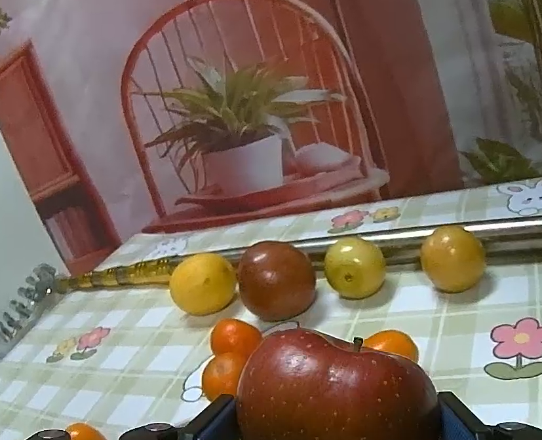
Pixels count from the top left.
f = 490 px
Tell me which of the red apple near (337, 423) and the point at (92, 367) sits nearer to the lens.

red apple near (337, 423)

Between the point at (442, 284) and the point at (98, 120), which is further from where the shot was taken?

point at (98, 120)

Figure out whether the point at (227, 69) or the point at (318, 384) is nearer the camera.

point at (318, 384)

